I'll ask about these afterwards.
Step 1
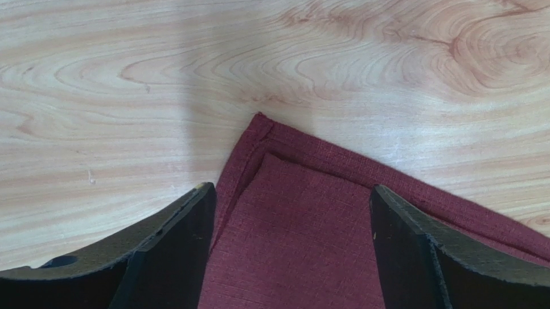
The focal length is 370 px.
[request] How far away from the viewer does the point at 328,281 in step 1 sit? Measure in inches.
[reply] I'd say 8.5 inches.
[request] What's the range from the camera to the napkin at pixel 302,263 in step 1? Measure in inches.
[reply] About 8.4 inches.
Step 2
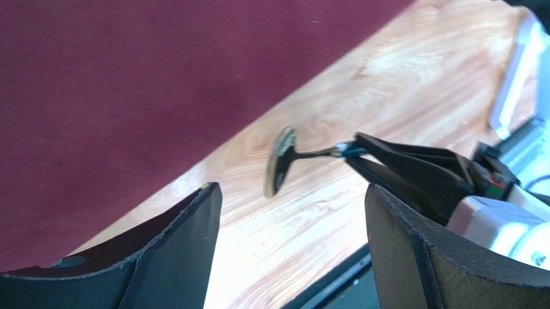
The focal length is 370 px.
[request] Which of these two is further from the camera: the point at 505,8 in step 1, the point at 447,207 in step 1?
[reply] The point at 447,207 in step 1 lies farther out.
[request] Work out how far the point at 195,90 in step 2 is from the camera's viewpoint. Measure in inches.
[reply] It's about 10.6 inches away.
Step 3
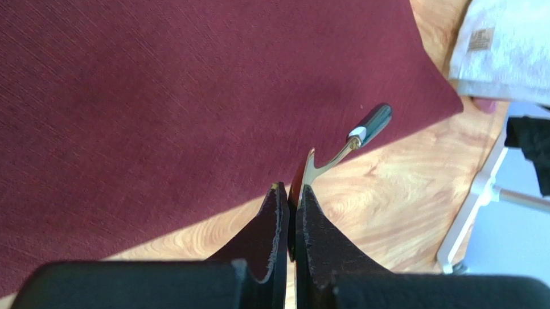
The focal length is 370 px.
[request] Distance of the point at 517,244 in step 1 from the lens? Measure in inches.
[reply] Looks like 8.4 inches.
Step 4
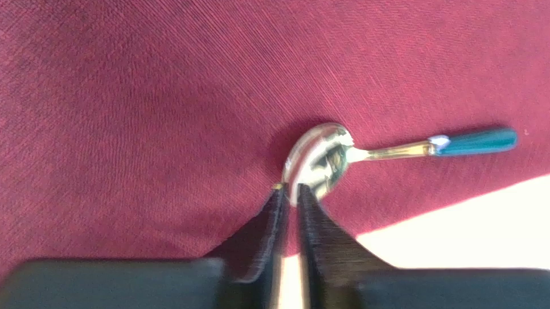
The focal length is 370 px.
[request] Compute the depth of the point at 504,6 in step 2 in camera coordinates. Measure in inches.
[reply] I'd estimate 21.3 inches.
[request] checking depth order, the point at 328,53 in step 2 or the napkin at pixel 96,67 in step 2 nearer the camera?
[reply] The napkin at pixel 96,67 in step 2 is nearer the lens.
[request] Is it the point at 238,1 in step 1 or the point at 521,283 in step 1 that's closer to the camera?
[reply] The point at 521,283 in step 1, by the look of it.
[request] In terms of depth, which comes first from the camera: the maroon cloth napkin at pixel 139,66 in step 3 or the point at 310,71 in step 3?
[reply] The maroon cloth napkin at pixel 139,66 in step 3 is closest.
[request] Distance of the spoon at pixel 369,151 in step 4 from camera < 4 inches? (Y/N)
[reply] N.
